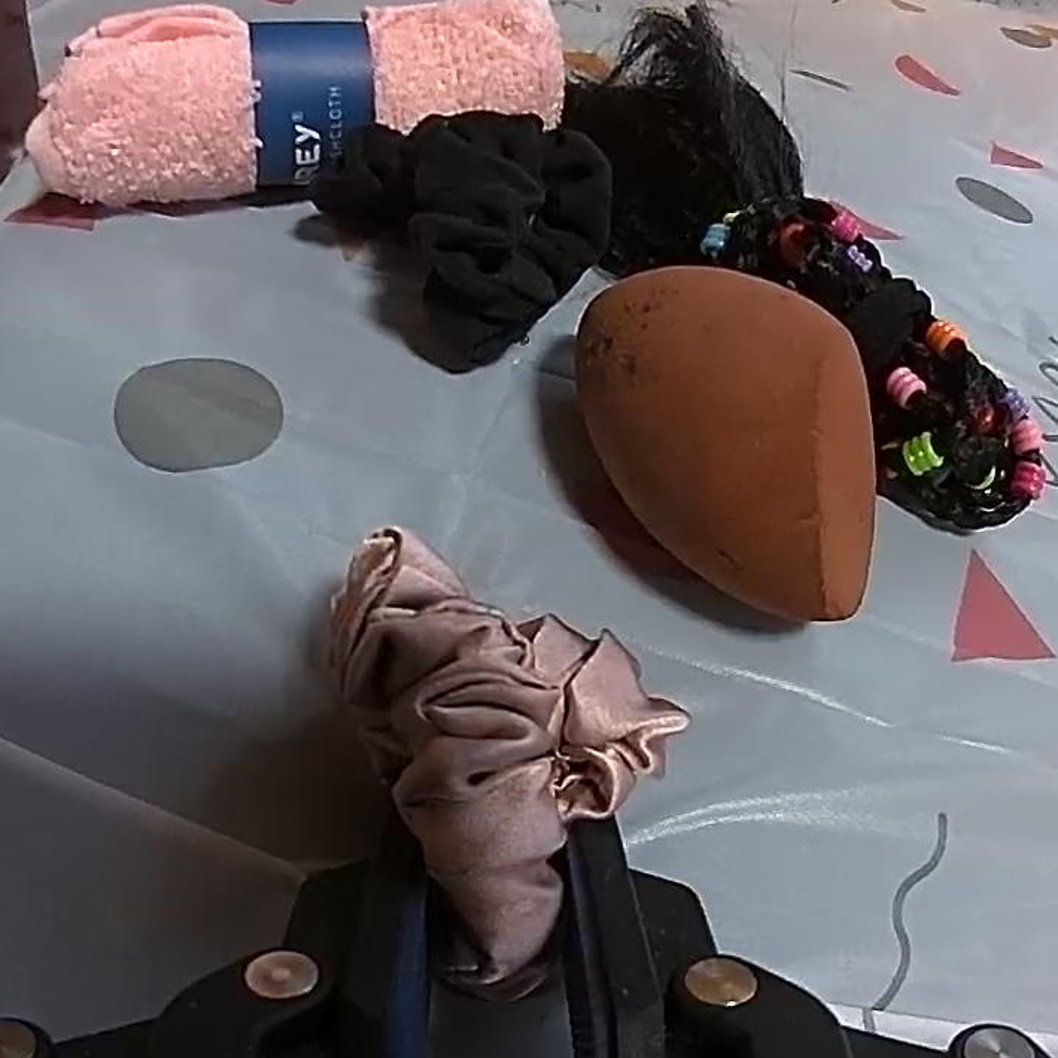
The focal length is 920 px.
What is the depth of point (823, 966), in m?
0.113
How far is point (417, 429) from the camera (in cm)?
16.3
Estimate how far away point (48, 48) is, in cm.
25.8
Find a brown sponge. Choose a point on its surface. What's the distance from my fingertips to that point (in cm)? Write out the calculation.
Where the fingertips would meet: pixel (498, 817), depth ≈ 12.9 cm
Brown sponge: pixel (724, 401), depth ≈ 12.9 cm
Ahead = object depth - fingertip depth = 12.9 - 12.9 = 0.0 cm
Right of the fingertips ≈ 3.3 cm
Down from the fingertips ≈ -6.0 cm
Distance = sqrt(ahead^2 + right^2 + down^2) = sqrt(0.0^2 + 3.3^2 + (-6.0)^2) = 6.8 cm
